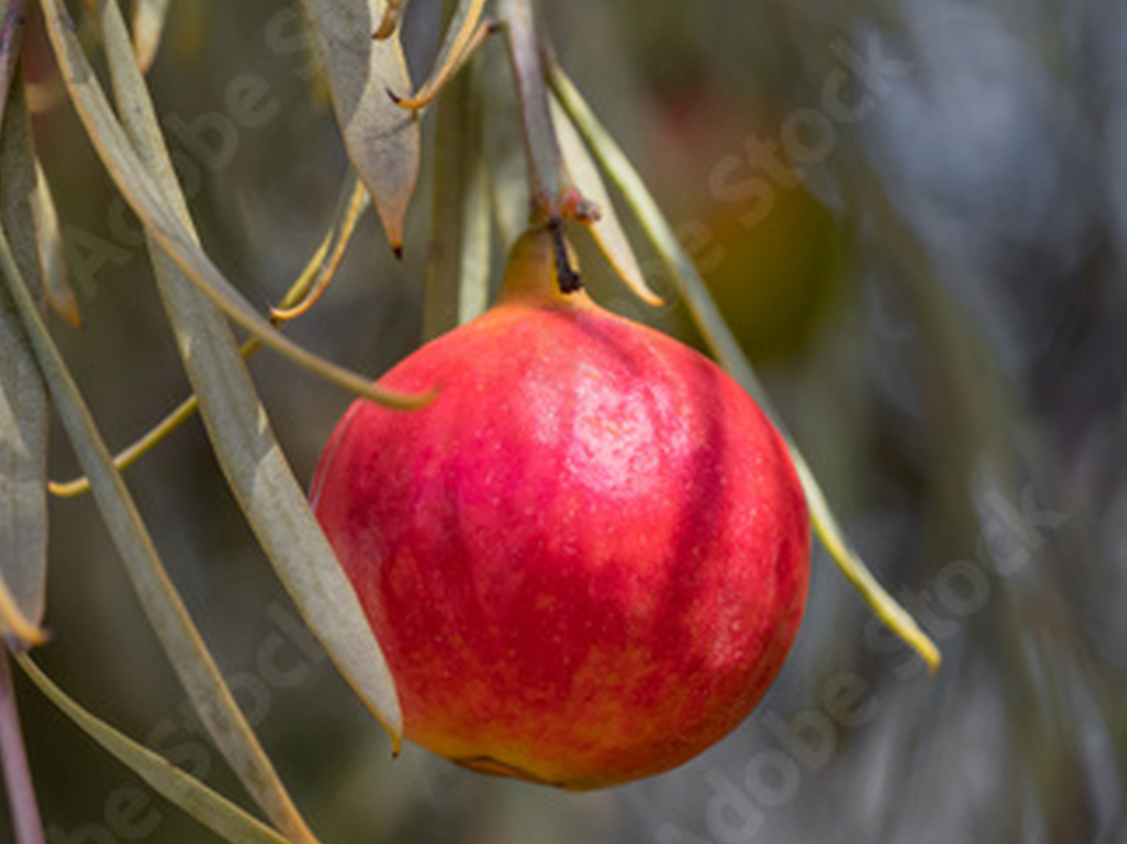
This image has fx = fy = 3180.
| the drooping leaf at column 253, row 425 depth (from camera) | 138 mm |
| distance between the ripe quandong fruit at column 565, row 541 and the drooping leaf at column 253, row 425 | 16 mm |
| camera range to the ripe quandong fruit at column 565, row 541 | 146 mm |
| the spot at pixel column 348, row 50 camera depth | 142 mm |
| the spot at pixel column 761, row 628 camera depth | 152 mm |
